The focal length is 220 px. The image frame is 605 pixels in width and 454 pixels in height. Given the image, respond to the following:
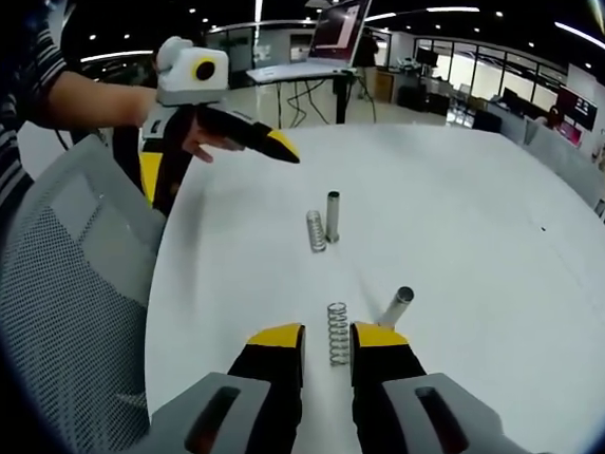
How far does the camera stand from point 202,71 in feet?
0.554

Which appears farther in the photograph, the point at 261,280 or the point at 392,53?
the point at 392,53

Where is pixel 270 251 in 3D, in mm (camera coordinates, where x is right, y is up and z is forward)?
(-33, -25, 229)

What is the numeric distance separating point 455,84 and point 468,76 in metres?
0.434

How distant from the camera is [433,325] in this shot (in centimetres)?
15.4

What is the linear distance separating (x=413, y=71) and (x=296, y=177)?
5.166 m

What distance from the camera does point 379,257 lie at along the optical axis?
0.216 meters

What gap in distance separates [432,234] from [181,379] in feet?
0.978

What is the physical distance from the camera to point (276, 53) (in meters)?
3.817

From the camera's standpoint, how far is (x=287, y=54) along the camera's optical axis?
384.0cm

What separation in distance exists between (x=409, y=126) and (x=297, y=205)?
50.4cm

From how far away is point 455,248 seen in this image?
216mm

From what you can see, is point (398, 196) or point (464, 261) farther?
point (398, 196)

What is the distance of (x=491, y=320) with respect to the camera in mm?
143

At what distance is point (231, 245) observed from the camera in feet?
0.780

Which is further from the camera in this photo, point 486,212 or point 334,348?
point 486,212

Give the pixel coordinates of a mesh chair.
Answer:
(68, 294)

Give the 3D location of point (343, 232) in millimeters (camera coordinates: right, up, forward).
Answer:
(46, -6, 246)
